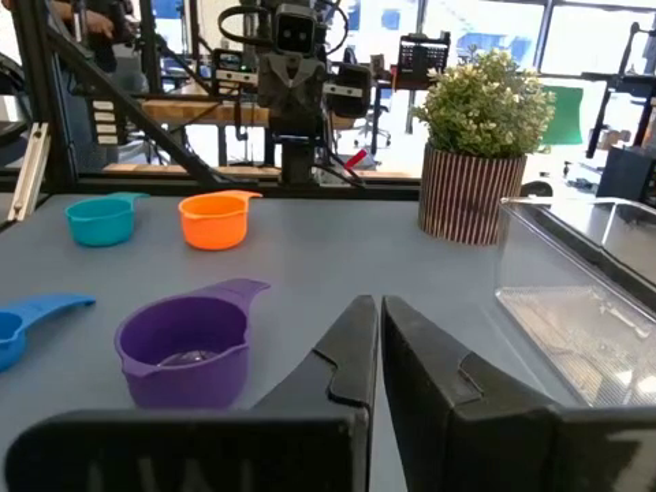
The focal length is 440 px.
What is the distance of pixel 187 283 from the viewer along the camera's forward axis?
1.469 feet

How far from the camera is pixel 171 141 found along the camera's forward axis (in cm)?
66.5

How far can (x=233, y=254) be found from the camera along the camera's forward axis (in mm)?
511

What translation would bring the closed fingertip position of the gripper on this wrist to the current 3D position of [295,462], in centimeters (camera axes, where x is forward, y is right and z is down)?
(-7.2, -1.7, -0.1)

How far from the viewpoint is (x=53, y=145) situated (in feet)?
2.140

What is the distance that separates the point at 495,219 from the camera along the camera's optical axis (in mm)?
547

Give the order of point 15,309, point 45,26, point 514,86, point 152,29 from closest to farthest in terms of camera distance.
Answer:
point 15,309
point 514,86
point 45,26
point 152,29

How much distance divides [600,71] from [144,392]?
4.180 m

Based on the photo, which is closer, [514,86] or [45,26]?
[514,86]

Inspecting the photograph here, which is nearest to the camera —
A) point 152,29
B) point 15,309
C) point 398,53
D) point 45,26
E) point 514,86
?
point 15,309

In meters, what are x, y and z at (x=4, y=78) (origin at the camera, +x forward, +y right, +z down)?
(0.628, -0.441, -0.229)

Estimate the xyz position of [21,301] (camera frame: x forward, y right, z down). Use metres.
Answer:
(0.409, -0.273, 0.049)

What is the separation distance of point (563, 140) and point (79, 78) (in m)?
4.037

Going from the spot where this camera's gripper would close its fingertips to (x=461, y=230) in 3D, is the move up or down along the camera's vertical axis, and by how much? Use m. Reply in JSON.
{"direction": "up", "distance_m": 0.038}

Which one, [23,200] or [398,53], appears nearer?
[23,200]

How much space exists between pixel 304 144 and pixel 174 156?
192mm

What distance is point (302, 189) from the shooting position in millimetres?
696

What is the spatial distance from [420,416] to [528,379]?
0.294m

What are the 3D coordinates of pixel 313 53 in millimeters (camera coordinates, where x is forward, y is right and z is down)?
(494, -15, -210)

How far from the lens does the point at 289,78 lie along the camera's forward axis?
481mm

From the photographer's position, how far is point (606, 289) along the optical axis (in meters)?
0.284

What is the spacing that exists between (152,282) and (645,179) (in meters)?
3.181

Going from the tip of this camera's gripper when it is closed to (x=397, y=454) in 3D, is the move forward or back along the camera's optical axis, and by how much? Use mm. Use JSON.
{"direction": "forward", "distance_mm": 151}

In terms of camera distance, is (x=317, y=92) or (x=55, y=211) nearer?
(x=317, y=92)

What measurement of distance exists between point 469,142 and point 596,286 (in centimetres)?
25.1

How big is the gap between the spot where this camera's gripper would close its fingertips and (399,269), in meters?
0.386

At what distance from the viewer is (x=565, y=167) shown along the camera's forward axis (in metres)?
3.506
